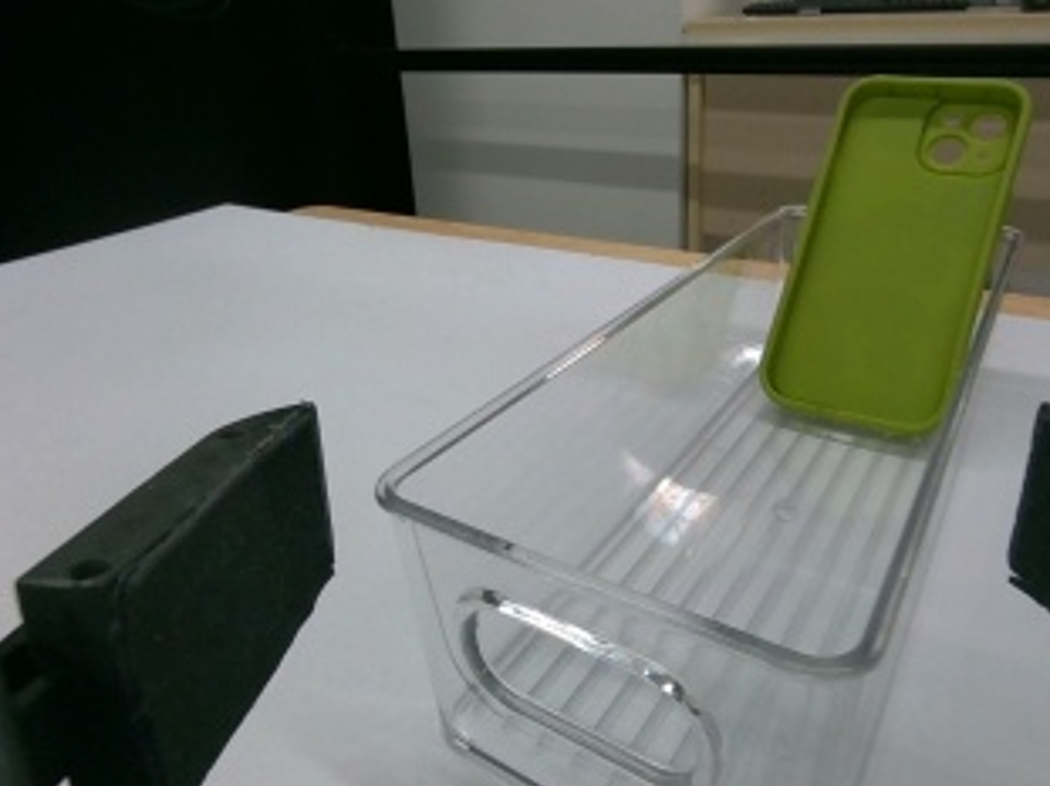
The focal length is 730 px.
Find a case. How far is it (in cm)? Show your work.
Location: (893, 254)
Edge pixels: (845, 423), (946, 83)
Apparent size = sqrt((946 - 845)**2 + (423 - 83)**2) = 355 px
True size ~ 15.3 cm
Distance from the camera = focal length * true size / apparent size = 730 * 15.3 / 355 = 31.5 cm
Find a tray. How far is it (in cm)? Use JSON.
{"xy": [633, 608], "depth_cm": 11.8}
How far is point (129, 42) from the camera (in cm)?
126.4
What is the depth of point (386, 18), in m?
1.504
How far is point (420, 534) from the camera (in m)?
0.141
